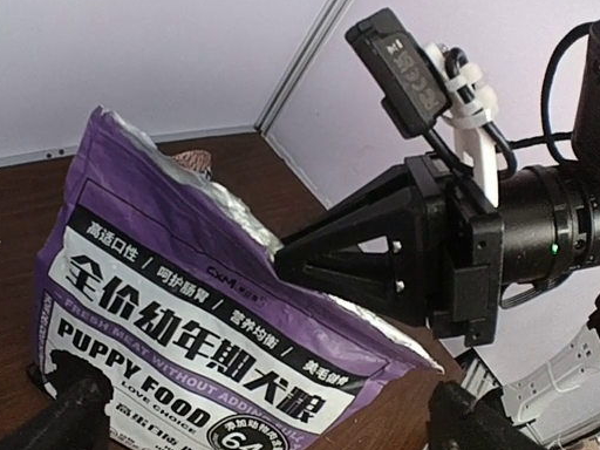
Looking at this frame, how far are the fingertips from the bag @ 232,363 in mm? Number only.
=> 160
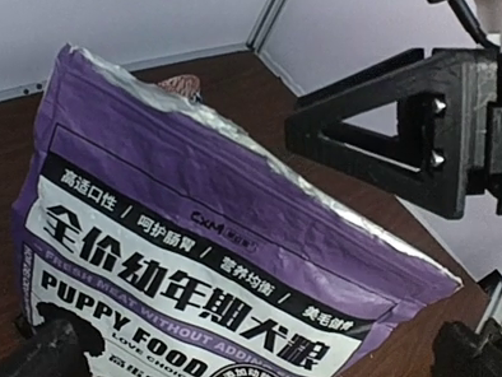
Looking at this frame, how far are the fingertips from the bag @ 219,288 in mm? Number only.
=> 154
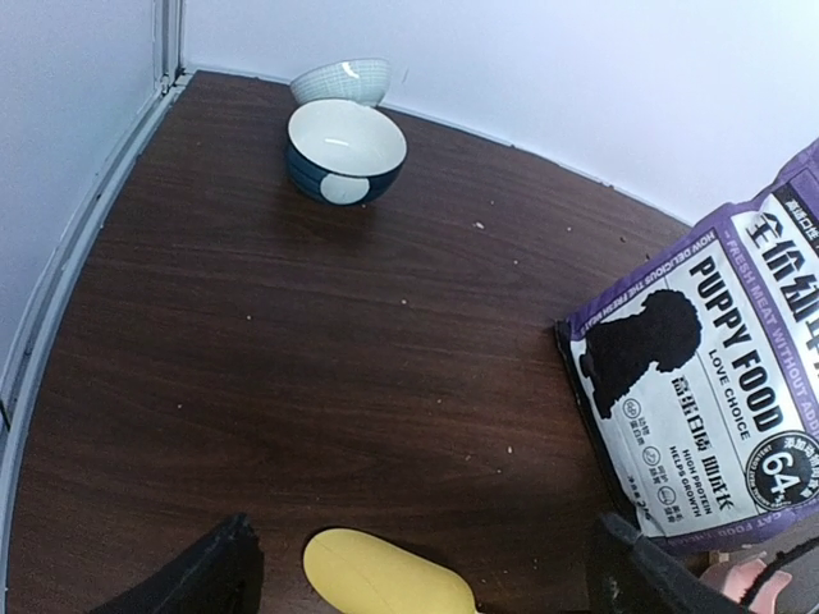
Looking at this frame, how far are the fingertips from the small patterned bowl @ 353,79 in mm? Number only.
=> 422
